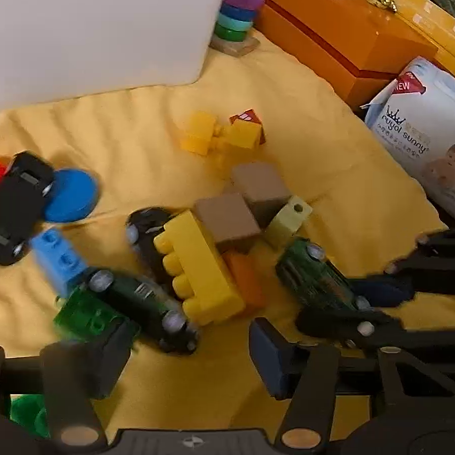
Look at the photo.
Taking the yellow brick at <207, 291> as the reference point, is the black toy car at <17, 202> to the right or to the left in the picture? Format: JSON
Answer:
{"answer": "left"}
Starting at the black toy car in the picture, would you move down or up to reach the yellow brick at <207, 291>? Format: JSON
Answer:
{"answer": "down"}
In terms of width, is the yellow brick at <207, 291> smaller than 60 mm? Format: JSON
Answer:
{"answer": true}
